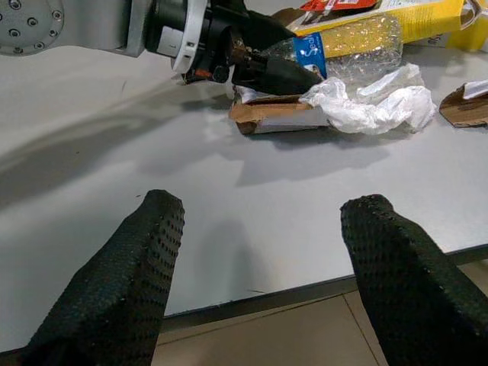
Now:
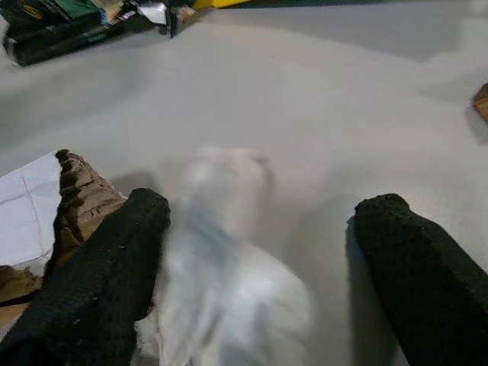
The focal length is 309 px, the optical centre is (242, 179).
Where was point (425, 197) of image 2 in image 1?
[427, 139]
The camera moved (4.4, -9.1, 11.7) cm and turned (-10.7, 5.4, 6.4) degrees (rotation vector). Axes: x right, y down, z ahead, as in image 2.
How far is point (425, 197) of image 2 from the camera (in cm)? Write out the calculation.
In image 1: (427, 139)
Lens distortion: small
With the camera's turn undone = (427, 139) rotated by (10.7, -5.4, -6.4) degrees = (388, 63)
Parallax in y = 63 - 197 = -134 px
Pixels from centre = 63 - 179 = -116 px
Depth = (focal length · move down - pixels from centre · move ahead) / parallax = (309 · (-9.1) - (-116) · 11.7) / (-134) = (-2811.9 - (-1357.2)) / (-134) = -1454.7 / (-134) = 10.9 cm
